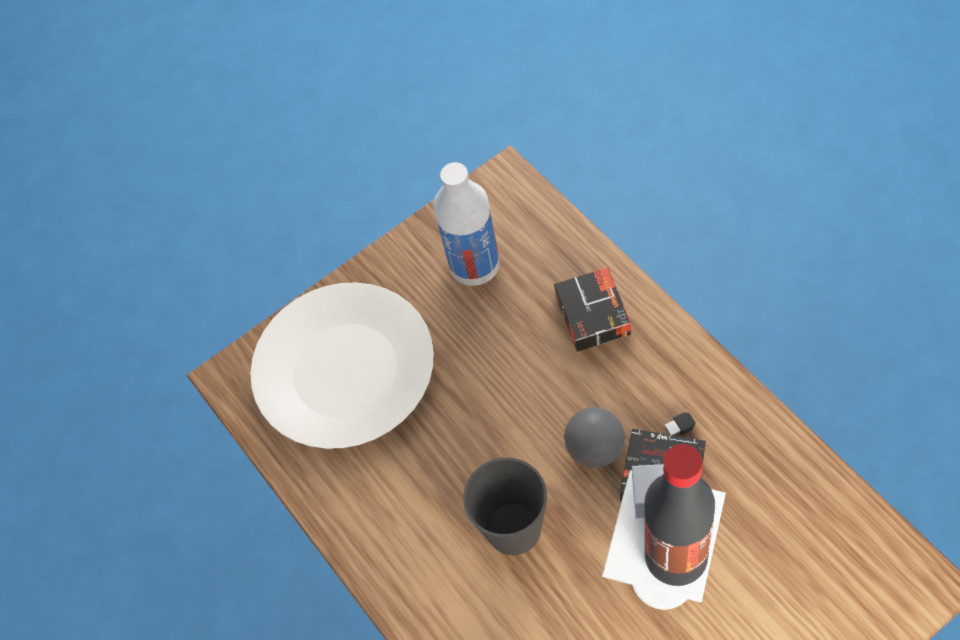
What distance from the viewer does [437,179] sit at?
8.268ft

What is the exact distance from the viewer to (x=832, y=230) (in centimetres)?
235.5

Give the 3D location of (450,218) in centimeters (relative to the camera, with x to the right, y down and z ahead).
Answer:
(-3.3, -11.4, 139.9)

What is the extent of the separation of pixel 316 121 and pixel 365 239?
329 mm

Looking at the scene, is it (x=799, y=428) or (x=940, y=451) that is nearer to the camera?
(x=799, y=428)

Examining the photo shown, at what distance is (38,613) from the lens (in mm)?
2167

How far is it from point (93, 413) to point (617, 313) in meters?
1.28

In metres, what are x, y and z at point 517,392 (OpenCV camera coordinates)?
(0.044, 0.084, 1.439)

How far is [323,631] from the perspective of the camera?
82.36 inches

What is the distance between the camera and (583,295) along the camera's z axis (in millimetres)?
1458

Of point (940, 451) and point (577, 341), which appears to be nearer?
point (577, 341)

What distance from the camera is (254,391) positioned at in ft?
4.77

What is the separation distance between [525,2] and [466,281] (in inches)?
54.44

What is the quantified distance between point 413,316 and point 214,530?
0.91m

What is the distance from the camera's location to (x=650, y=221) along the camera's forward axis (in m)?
2.41

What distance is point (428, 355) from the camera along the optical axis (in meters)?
1.45

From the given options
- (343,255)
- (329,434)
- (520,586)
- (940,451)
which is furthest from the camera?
(343,255)
